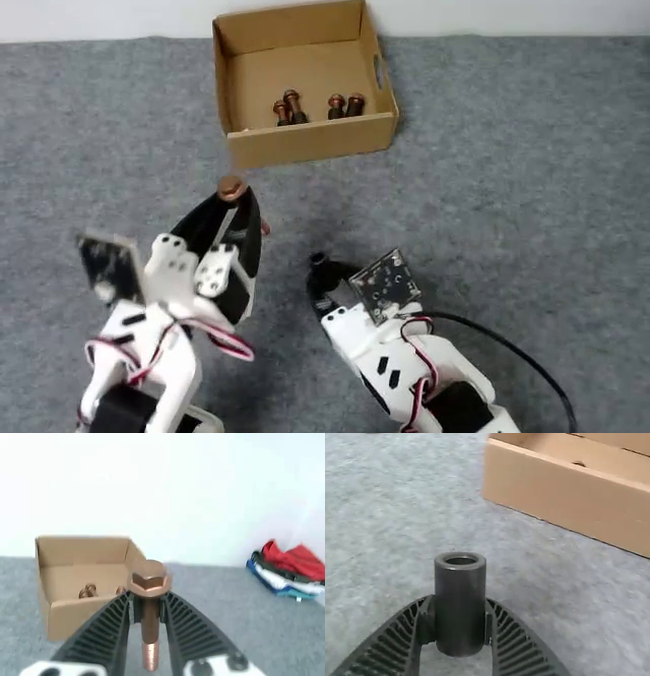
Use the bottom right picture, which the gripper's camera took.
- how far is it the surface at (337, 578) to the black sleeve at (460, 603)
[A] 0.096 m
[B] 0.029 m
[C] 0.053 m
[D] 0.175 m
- [D] 0.175 m
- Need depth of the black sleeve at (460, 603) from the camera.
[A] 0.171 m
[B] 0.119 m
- [B] 0.119 m
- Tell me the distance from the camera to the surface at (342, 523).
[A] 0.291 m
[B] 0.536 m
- [A] 0.291 m
